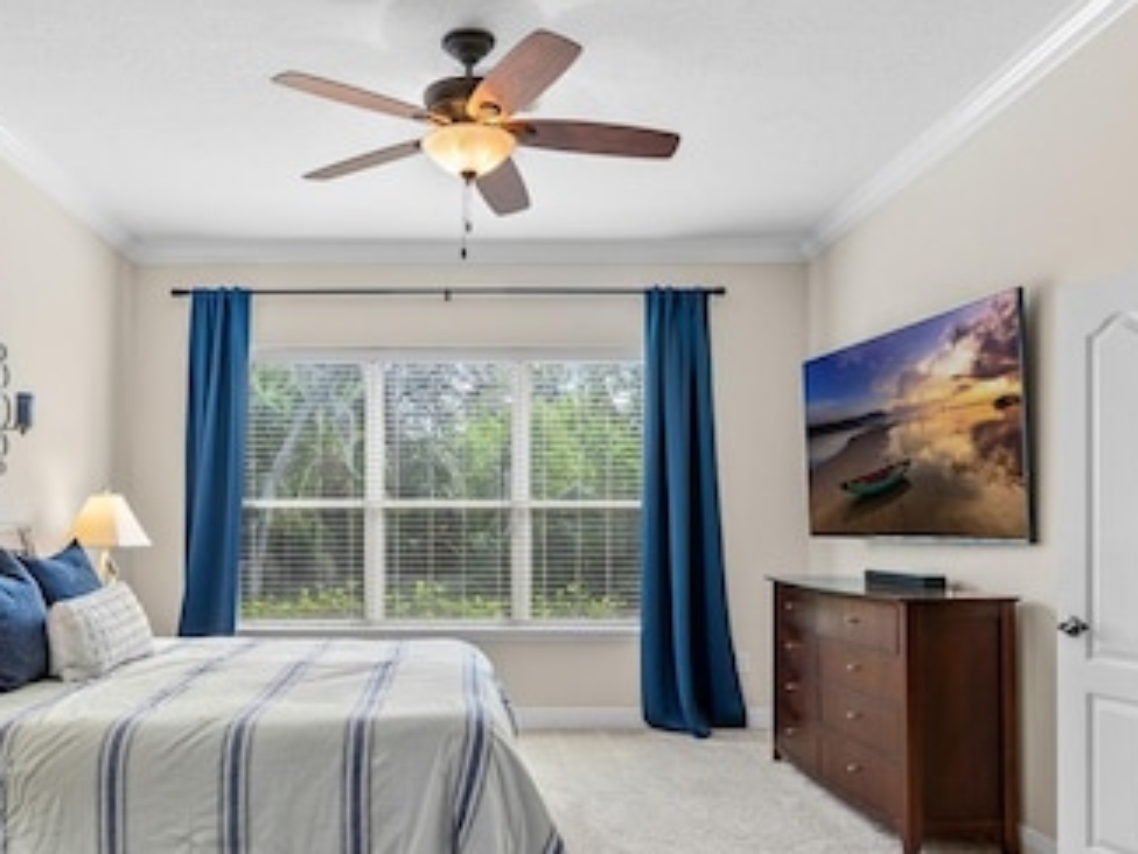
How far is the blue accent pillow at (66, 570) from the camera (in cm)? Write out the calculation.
Edges: (32, 578), (94, 562)
True size ≈ 23.5 cm
Apparent size = √((94 − 32)² + (578 − 562)²) = 64 px
Focal length ≈ 1000 px
Depth = focal length × true size / apparent size = 1000 × 23.5 / 64 = 367.2 cm
